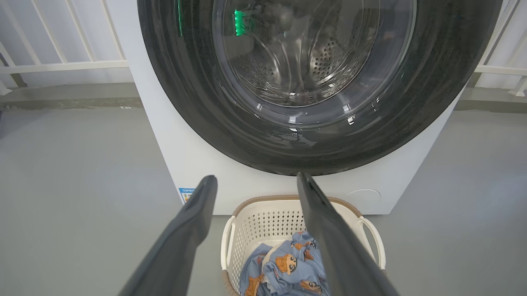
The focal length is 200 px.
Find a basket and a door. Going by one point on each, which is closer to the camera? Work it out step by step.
Basket: pixel (267, 218), depth: about 48.2 cm
Door: pixel (411, 102), depth: about 30.6 cm
Comparison: 30.6 < 48.2
Closer to the camera: door
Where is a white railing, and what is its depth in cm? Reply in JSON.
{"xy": [61, 65], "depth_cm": 97.9}
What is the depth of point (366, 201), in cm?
50.9
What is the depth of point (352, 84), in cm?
36.4
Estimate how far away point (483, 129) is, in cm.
89.2
